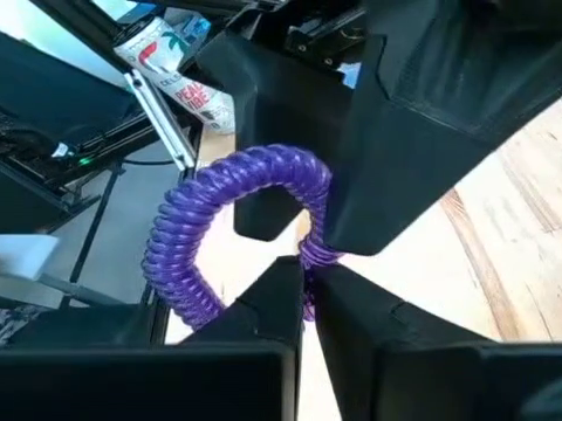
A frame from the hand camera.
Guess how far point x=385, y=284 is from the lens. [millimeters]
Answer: 237 mm.
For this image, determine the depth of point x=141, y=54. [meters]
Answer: 0.401 m.
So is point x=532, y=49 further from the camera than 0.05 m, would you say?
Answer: Yes.
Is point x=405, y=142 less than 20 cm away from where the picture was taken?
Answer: Yes.
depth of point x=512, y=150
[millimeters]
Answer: 243 mm.
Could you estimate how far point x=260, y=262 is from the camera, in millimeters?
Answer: 304 mm.
